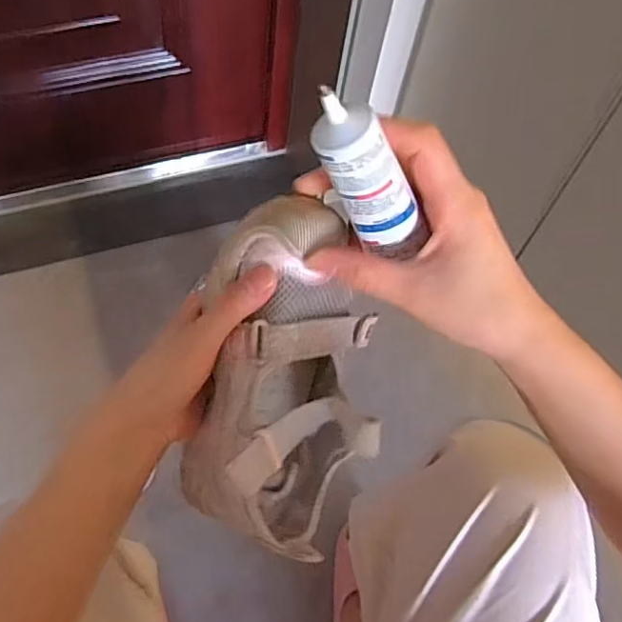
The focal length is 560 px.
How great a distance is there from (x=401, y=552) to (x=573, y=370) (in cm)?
28.8

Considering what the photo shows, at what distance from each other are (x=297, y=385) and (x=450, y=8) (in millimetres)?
845

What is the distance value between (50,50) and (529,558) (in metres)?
1.104

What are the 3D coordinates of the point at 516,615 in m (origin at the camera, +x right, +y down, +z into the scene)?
(0.151, 0.233, 0.460)

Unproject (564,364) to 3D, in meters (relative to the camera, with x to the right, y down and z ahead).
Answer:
(0.130, 0.028, 0.323)

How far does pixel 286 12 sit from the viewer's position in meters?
1.110

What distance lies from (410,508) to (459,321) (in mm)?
283

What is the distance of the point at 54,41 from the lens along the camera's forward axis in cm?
99.8

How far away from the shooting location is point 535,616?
1.503 ft

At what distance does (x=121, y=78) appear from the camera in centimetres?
112.6

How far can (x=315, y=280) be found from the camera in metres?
0.324

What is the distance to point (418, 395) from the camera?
0.983 metres

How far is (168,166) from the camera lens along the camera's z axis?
1.429 m

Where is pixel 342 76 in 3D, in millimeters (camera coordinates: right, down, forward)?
(47, -432, 1052)

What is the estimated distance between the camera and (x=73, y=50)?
1.028 metres

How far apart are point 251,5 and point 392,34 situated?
280 millimetres

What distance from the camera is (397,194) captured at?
28.3cm

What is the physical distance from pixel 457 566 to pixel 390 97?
0.931 metres
